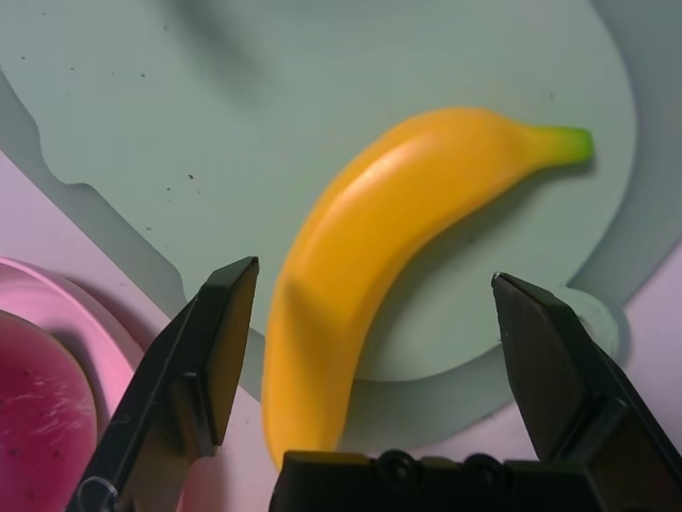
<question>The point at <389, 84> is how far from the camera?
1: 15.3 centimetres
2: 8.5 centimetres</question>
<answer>1: 15.3 centimetres</answer>
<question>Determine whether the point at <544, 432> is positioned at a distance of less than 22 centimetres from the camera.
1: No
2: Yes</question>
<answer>2: Yes</answer>
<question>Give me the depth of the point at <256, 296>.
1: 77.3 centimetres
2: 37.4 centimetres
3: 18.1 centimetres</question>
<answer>3: 18.1 centimetres</answer>
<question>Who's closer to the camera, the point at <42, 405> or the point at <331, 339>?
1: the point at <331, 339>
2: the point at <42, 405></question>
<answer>1: the point at <331, 339></answer>
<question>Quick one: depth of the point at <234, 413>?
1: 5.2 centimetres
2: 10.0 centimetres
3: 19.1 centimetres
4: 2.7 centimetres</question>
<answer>3: 19.1 centimetres</answer>
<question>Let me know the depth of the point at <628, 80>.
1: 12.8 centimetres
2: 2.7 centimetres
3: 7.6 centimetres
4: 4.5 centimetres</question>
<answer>1: 12.8 centimetres</answer>
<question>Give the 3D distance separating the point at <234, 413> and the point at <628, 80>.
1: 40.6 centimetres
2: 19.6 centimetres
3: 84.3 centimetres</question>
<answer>2: 19.6 centimetres</answer>
